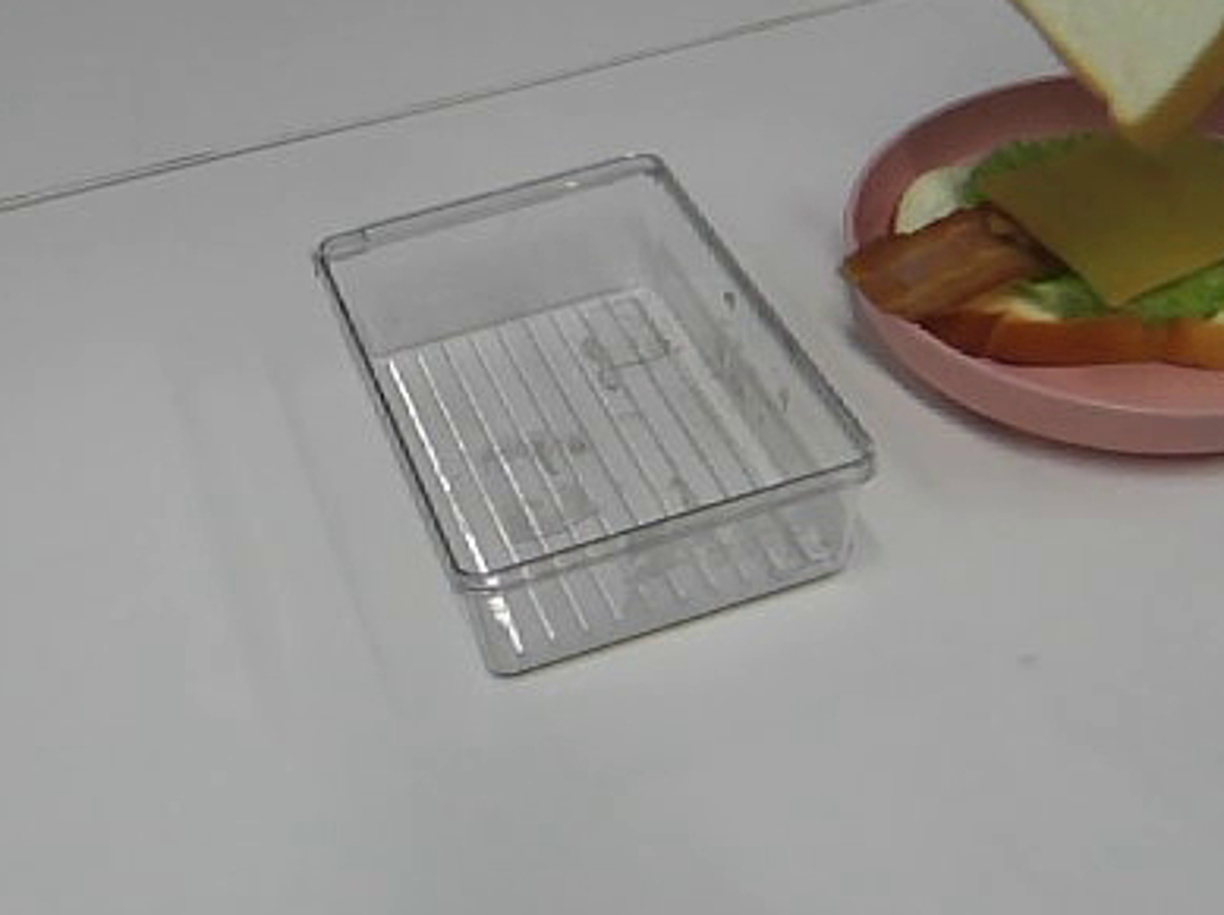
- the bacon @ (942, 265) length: 0.059 meters.
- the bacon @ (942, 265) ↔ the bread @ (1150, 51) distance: 0.100 meters.
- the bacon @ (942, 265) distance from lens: 0.535 meters.
